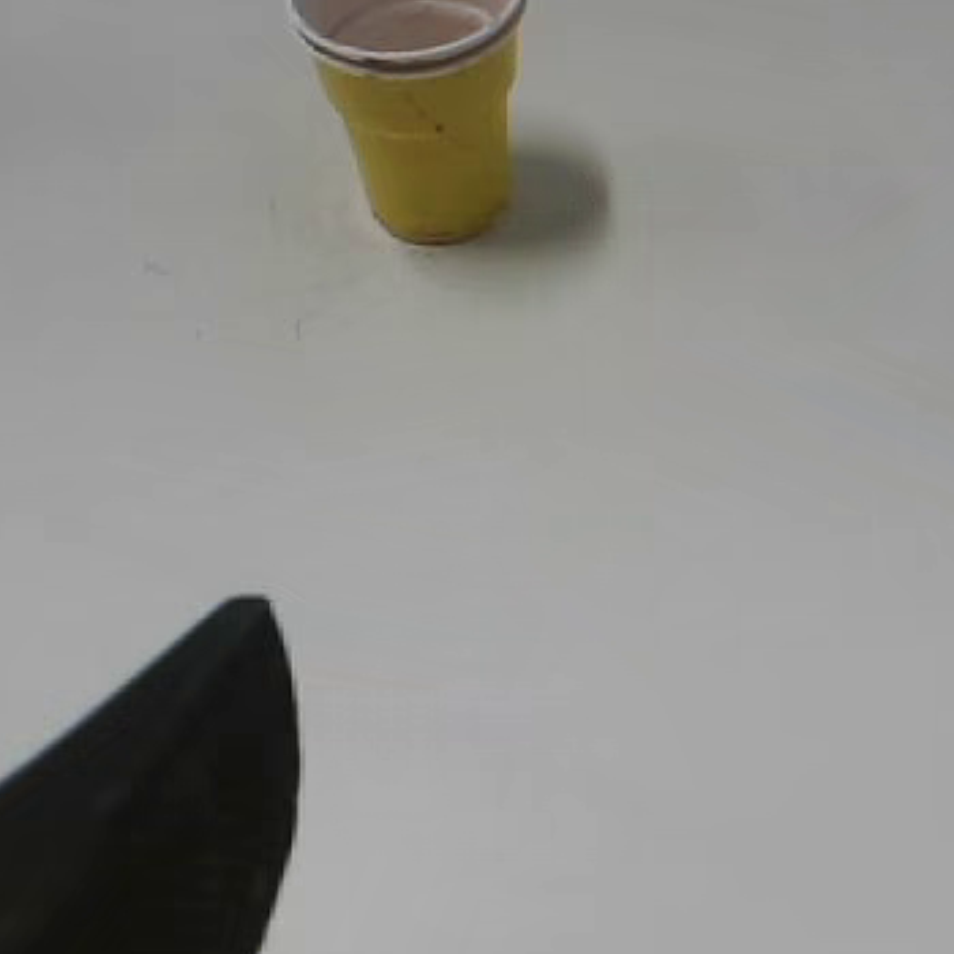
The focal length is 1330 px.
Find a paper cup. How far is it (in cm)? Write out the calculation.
Position in the image: (418, 77)
Opposite edges: (340, 113), (518, 37)
Apparent size = sqrt((518 - 340)**2 + (113 - 37)**2) = 194 px
Real size ~ 5.7 cm
Depth = focal length * real size / apparent size = 1330 * 5.7 / 194 = 39.1 cm
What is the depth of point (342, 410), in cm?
40.4
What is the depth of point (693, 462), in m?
0.40
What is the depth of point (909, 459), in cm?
39.7
